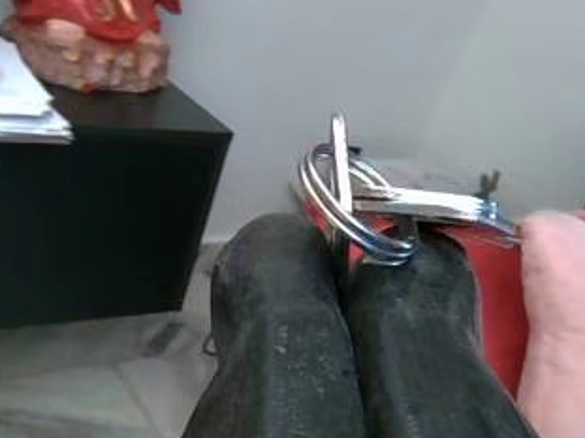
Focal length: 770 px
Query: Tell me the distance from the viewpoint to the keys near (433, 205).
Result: 9.2 cm
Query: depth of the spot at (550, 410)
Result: 70.3 cm
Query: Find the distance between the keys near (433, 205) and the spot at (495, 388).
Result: 3.0 cm
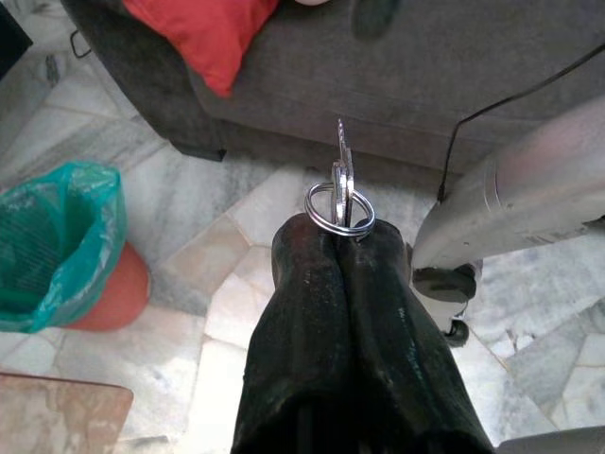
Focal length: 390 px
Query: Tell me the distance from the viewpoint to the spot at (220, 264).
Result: 91.9 cm
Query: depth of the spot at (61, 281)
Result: 61.9 cm
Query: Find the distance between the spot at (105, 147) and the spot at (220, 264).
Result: 50.6 cm
